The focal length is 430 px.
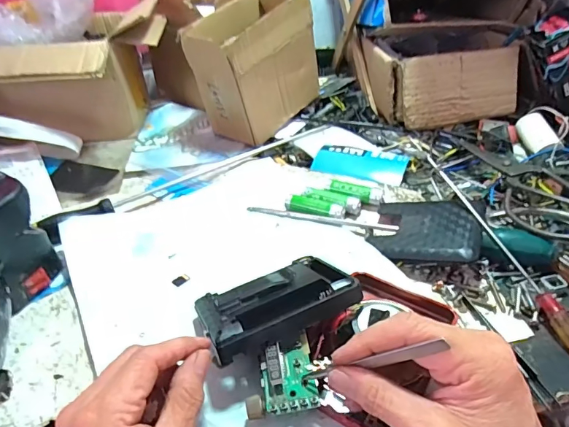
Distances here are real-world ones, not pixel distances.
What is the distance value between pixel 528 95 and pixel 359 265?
362 mm

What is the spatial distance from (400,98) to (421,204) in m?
0.17

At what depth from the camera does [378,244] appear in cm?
40.5

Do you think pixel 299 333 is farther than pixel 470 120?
No

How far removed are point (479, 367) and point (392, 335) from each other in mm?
46

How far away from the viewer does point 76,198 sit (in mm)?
536

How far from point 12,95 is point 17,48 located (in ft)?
0.26

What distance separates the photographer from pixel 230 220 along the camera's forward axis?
0.47m

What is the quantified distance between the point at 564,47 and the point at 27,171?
2.119 feet

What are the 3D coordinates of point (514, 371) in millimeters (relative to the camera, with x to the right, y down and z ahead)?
(117, 81, 224)

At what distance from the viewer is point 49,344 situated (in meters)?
0.36

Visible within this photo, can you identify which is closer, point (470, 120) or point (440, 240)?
point (440, 240)

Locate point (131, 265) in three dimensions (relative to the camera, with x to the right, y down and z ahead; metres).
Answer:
(-0.151, 0.051, 0.422)

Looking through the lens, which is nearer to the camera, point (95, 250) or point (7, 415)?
point (7, 415)

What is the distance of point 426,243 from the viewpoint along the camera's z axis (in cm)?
39.0

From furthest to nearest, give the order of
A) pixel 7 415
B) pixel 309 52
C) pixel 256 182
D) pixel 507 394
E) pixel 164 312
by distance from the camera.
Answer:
pixel 309 52, pixel 256 182, pixel 164 312, pixel 7 415, pixel 507 394

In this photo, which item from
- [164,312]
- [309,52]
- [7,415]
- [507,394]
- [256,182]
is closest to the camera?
[507,394]

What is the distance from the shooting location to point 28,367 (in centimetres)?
34.4

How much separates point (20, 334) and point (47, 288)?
0.05 metres

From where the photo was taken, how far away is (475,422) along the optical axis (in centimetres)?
22.2

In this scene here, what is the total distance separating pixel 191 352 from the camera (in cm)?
27.2

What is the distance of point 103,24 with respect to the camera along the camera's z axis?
2.043 feet

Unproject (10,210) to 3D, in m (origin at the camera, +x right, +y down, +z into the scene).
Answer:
(-0.225, -0.002, 0.348)
